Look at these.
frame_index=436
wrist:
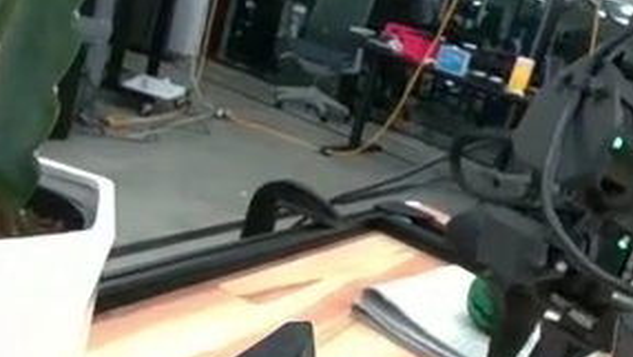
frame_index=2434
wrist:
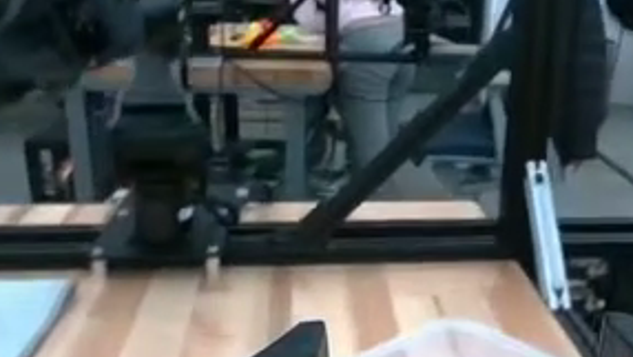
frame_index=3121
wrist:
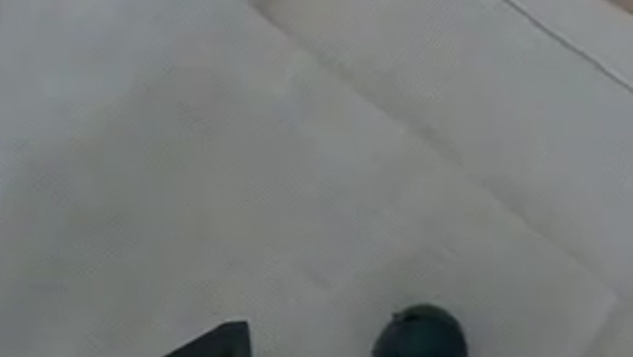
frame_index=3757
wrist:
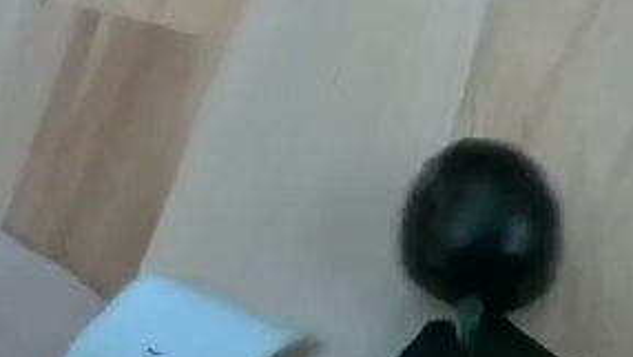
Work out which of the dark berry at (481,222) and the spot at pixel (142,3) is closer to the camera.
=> The dark berry at (481,222)
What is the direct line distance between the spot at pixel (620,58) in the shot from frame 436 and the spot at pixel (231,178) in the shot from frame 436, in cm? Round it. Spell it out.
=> Three hundred twenty-nine centimetres
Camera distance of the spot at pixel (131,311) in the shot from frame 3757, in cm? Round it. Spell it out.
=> Twelve centimetres
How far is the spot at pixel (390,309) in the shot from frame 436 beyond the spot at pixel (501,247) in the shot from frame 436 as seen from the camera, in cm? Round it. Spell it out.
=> Twelve centimetres
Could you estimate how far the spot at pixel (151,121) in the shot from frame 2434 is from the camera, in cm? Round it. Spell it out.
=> Sixty-eight centimetres
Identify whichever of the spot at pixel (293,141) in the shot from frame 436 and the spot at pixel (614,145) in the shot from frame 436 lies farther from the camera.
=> The spot at pixel (293,141) in the shot from frame 436
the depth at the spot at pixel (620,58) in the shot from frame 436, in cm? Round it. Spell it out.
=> Forty-six centimetres
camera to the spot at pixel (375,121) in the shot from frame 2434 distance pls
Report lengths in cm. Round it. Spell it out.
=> Two hundred twenty-nine centimetres
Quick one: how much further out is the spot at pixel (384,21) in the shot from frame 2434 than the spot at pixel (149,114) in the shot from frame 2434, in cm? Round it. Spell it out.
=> One hundred fifty-three centimetres
